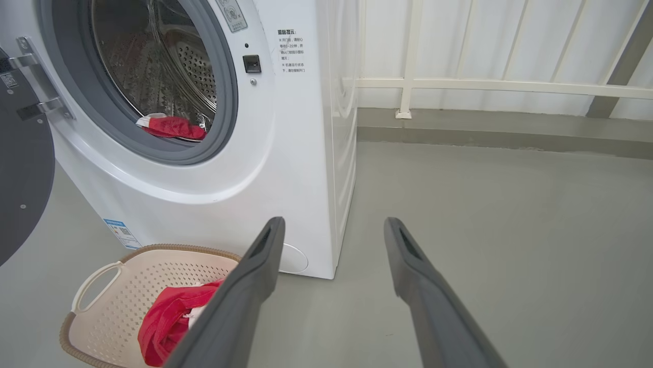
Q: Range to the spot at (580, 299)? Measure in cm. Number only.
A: 51.9
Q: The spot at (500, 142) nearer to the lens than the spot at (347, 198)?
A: No
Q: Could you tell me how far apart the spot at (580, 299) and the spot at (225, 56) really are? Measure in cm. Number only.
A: 82.5
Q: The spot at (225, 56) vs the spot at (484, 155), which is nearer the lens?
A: spot at (225, 56)
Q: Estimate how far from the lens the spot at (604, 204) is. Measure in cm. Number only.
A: 73.8
